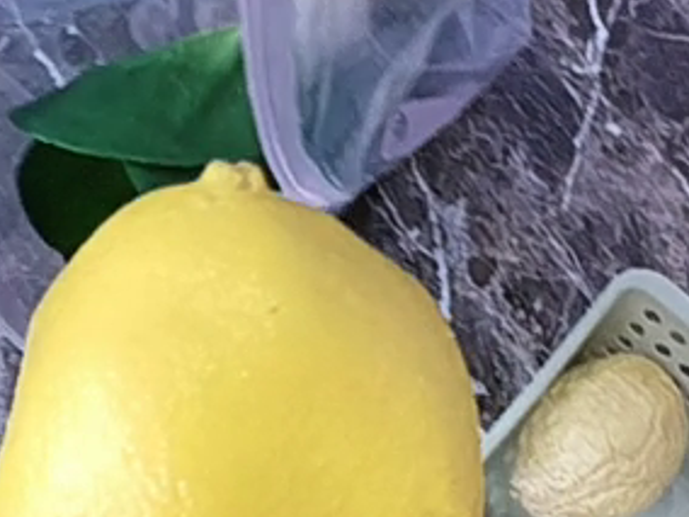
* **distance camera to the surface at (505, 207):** 43.1 cm
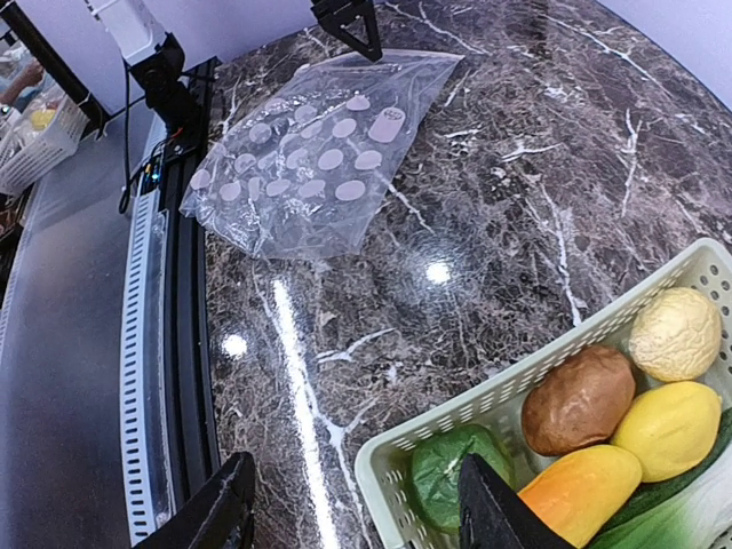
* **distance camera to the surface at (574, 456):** 19.6 cm
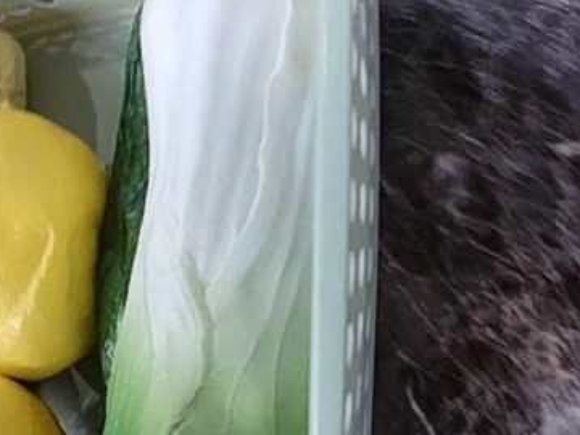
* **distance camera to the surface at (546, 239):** 14.7 cm
